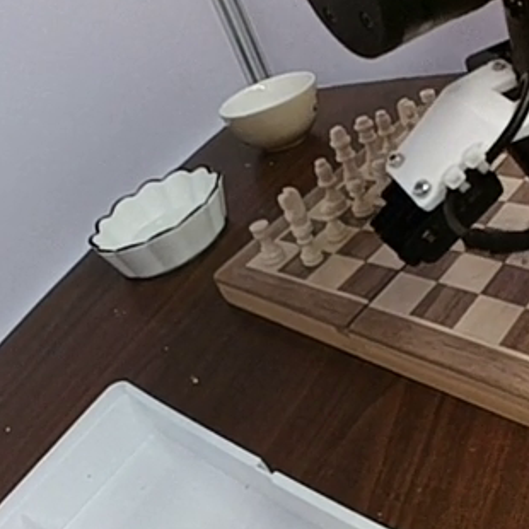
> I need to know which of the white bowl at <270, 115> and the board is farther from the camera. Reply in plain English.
As for the white bowl at <270, 115> and the board, the farther away is the white bowl.
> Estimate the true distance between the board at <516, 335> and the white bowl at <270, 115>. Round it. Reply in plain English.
Taking depth into account, the board at <516, 335> and the white bowl at <270, 115> are 40 cm apart.
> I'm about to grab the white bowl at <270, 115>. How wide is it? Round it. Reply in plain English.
The width of the white bowl at <270, 115> is 10 cm.
